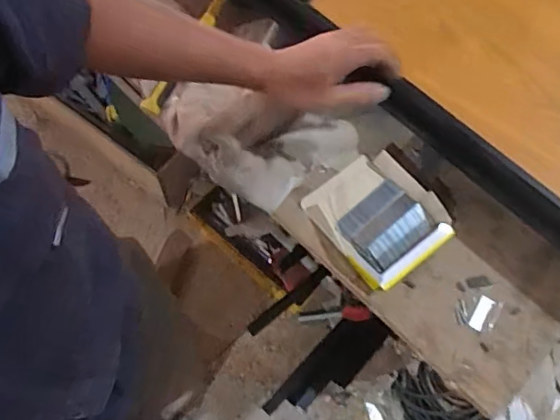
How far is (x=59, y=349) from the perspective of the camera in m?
0.379

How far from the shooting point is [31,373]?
360 millimetres

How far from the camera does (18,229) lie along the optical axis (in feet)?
0.960

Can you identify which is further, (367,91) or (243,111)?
(243,111)

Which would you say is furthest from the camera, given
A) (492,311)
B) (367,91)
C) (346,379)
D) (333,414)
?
(333,414)

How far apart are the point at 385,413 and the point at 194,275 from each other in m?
0.665

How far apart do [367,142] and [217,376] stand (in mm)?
967

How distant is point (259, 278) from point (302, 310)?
0.511 ft

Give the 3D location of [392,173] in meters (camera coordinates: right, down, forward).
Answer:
(0.154, -0.050, 0.708)

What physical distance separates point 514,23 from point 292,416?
1.108m

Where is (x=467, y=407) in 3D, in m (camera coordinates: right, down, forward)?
(0.497, 0.524, 1.370)

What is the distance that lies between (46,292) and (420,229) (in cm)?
48.5

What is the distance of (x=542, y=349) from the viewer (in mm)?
644

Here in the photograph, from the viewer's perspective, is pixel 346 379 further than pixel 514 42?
Yes

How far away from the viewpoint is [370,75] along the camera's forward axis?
574mm

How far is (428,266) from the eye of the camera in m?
0.674

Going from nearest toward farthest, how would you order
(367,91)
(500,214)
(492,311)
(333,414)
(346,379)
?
(367,91), (492,311), (500,214), (346,379), (333,414)

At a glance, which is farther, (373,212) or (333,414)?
(333,414)

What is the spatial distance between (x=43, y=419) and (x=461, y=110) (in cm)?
53.9

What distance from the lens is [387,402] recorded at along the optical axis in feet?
4.575

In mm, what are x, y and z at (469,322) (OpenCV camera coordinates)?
(236, 141, 645)

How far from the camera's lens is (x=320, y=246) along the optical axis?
0.689 metres

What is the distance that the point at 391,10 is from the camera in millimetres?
674
